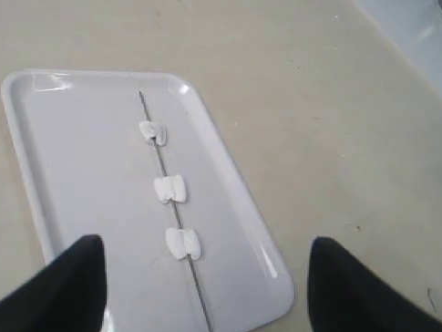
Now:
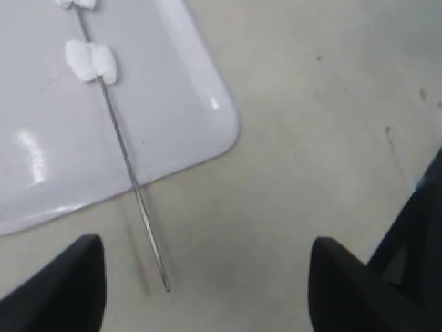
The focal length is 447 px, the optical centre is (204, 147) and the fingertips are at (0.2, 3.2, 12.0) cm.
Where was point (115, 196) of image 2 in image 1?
out of view
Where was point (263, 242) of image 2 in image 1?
out of view
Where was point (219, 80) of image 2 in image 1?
[276, 252]
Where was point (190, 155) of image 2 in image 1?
[256, 318]
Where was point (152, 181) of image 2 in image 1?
out of view
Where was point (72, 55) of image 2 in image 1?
[170, 239]
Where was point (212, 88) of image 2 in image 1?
[271, 260]
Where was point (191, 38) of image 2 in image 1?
[254, 219]
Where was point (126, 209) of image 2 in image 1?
out of view
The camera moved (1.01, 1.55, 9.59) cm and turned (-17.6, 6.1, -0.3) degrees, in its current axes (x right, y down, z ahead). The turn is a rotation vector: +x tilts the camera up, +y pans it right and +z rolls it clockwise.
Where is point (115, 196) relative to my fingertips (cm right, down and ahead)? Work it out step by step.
In image 1: out of view, so can't triangulate
Depth by eye ≈ 24.7 cm
Right of the camera = (x - centre x) × depth / focal length = (115 - 204) × 24.7 / 447 = -4.9 cm
Down from the camera = (y - centre y) × depth / focal length = (196 - 147) × 24.7 / 447 = 2.7 cm
Offset = (right, down, depth) - fingertips = (-4.9, 2.7, 24.7) - (0.2, 3.2, 12.0) = (-5.1, -0.5, 12.7) cm
Between the fingers? no
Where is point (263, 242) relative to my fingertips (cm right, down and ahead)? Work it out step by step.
In image 1: out of view, so can't triangulate
Depth by eye ≈ 29.6 cm
Right of the camera = (x - centre x) × depth / focal length = (263 - 204) × 29.6 / 447 = 3.9 cm
Down from the camera = (y - centre y) × depth / focal length = (242 - 147) × 29.6 / 447 = 6.3 cm
Offset = (right, down, depth) - fingertips = (3.9, 6.3, 29.6) - (0.2, 3.2, 12.0) = (3.7, 3.1, 17.6) cm
Between the fingers? no
